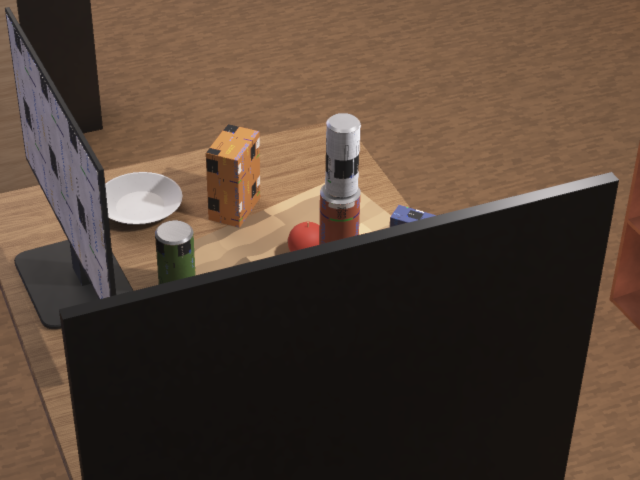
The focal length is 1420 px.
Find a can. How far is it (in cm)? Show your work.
Pixel: (342, 155)
Edges: (341, 197), (343, 113)
Apparent span = √((343 - 341)² + (197 - 113)²) = 84 px
Actual span ≈ 13.9 cm
Distance from the camera = focal length · actual span / apparent span = 1420 · 13.9 / 84 = 235.0 cm
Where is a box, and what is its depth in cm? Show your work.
Pixel: (233, 175)
Edges: (233, 125), (233, 225)
Apparent span = 225 - 125 = 100 px
Actual span ≈ 18.6 cm
Distance from the camera = focal length · actual span / apparent span = 1420 · 18.6 / 100 = 264.1 cm
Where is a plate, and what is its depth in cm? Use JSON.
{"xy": [142, 197], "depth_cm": 271.8}
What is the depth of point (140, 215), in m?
2.674
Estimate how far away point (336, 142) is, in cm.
221.9
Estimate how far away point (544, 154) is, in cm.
407.9
